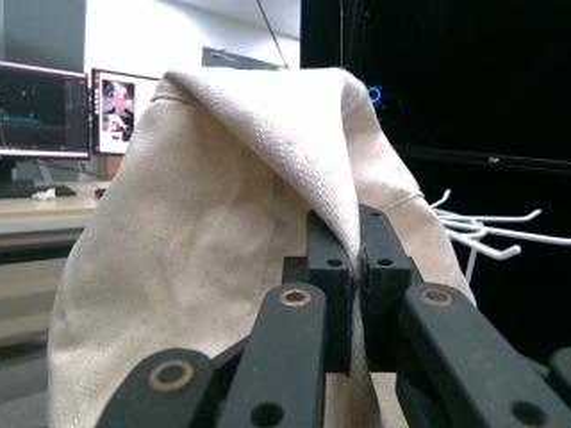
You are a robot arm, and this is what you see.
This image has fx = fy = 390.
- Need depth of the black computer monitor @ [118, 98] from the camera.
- 65 inches
